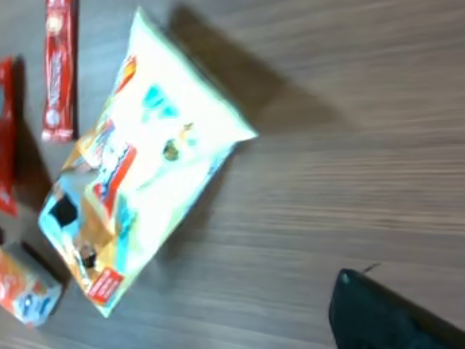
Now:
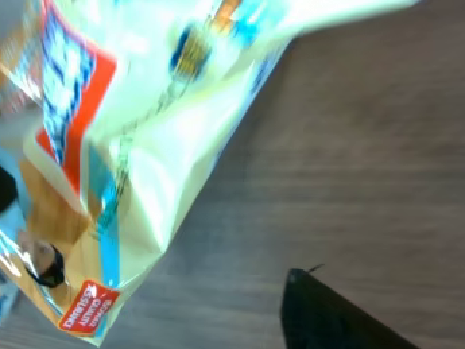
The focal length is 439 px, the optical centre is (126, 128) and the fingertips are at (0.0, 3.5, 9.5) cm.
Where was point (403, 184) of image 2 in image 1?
[285, 237]
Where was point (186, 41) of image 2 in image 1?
[169, 144]
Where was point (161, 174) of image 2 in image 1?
[155, 212]
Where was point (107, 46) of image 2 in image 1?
[134, 142]
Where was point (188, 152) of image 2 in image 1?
[170, 202]
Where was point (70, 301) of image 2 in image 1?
[96, 277]
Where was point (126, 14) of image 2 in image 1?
[144, 129]
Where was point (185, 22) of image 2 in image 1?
[169, 136]
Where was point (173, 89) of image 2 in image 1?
[163, 167]
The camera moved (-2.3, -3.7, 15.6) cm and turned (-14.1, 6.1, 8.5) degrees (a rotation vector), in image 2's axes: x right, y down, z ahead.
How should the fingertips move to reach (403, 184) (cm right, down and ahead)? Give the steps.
Match in image 1: (285, 237)
Lens distortion: small
With the camera's turn undone = (285, 237) rotated by (14.1, -6.1, -8.5) degrees = (237, 106)
Shift in x = 237 - 403 = -166 px
Pixels from centre = 237 - 126 = 111 px
Depth = (focal length * move right - pixels from centre * move ahead) / shift = (439 * (-2.3) - 111 * 15.6) / (-166) = (-1009.7 - 1731.6) / (-166) = -2741.3 / (-166) = 16.5 cm
Right of the camera = (x - centre x) * depth / focal length = (403 - 126) * 16.5 / 439 = 10.4 cm
Down from the camera = (y - centre y) * depth / focal length = (184 - 128) * 16.5 / 439 = 2.1 cm
Offset = (right, down, depth) - fingertips = (10.4, 2.1, 16.5) - (0.0, 3.5, 9.5) = (10.4, -1.4, 7.0) cm
Would closing now pinch that exact spot? no
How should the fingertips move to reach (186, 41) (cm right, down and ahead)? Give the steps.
Match in image 1: (169, 144)
Lens distortion: small
With the camera's turn undone = (169, 144) rotated by (14.1, -6.1, -8.5) degrees = (116, 32)
Shift in x = 116 - 186 = -70 px
Pixels from centre = 116 - 126 = -10 px
Depth = (focal length * move right - pixels from centre * move ahead) / shift = (439 * (-2.3) - (-10) * 15.6) / (-70) = (-1009.7 - (-156)) / (-70) = -853.7 / (-70) = 12.2 cm
Right of the camera = (x - centre x) * depth / focal length = (186 - 126) * 12.2 / 439 = 1.7 cm
Down from the camera = (y - centre y) * depth / focal length = (41 - 128) * 12.2 / 439 = -2.4 cm
Offset = (right, down, depth) - fingertips = (1.7, -2.4, 12.2) - (0.0, 3.5, 9.5) = (1.7, -5.9, 2.7) cm
Would closing now pinch that exact spot? no
